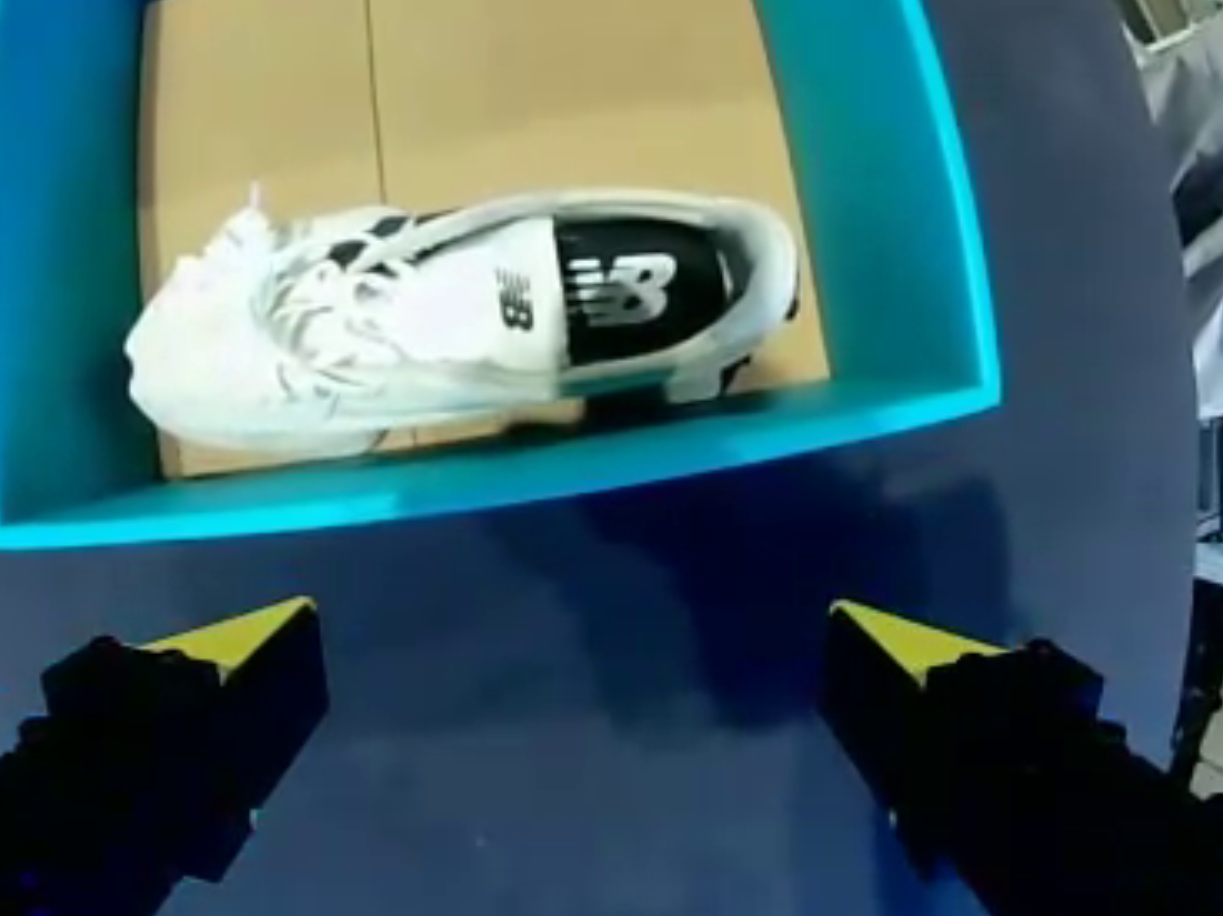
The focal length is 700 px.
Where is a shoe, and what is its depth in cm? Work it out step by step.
Pixel: (334, 331)
Endpoints: (459, 212), (467, 419)
Span in pixels = √((467 - 459)² + (419 - 212)²) = 207 px
Physical span ≈ 7.2 cm
Distance from the camera = focal length × physical span / span in pixels = 700 × 7.2 / 207 = 24.3 cm
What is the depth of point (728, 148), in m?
0.344
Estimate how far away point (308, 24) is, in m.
0.333
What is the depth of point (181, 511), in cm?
20.4
